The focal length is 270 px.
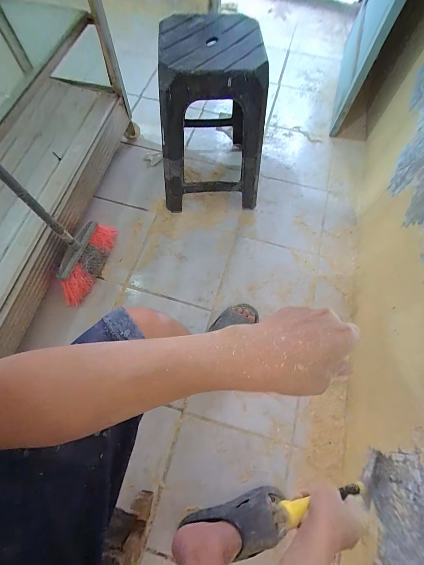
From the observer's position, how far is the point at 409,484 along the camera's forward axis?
479mm

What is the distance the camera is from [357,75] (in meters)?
1.006

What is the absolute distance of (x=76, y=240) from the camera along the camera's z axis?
79.4 centimetres

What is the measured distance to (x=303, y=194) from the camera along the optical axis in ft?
3.523

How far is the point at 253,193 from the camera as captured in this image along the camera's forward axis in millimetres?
964

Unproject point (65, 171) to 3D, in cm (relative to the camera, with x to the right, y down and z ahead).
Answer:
(-48.0, -36.3, 87.4)

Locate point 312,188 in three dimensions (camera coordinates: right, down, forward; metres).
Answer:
(0.420, -0.394, 1.113)

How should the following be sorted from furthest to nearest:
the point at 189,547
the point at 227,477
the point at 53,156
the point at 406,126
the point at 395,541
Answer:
the point at 406,126, the point at 53,156, the point at 227,477, the point at 189,547, the point at 395,541

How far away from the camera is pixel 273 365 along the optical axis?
0.207m

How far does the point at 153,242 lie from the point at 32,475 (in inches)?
29.62

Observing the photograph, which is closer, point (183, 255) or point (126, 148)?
point (183, 255)

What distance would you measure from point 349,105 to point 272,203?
501 millimetres

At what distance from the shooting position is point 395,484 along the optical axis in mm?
510

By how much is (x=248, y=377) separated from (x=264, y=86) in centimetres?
73.9

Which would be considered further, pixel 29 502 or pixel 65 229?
pixel 65 229

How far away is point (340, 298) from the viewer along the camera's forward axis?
0.880 m

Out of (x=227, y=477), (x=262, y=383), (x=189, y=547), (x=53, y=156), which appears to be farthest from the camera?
(x=53, y=156)

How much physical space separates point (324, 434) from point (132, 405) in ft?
2.300

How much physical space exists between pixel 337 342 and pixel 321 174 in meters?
1.084

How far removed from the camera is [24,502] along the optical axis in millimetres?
284

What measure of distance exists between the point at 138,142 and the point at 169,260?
0.601 m

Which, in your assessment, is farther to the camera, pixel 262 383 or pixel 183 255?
pixel 183 255

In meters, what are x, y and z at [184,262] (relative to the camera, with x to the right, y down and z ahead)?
(-0.097, -0.070, 0.928)
